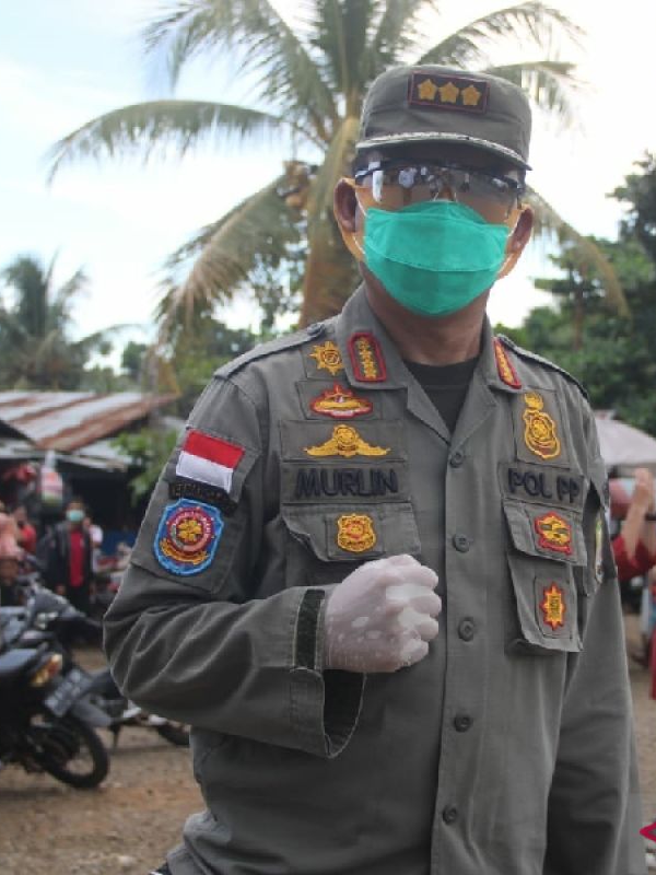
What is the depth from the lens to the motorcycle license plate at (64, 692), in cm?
670.3
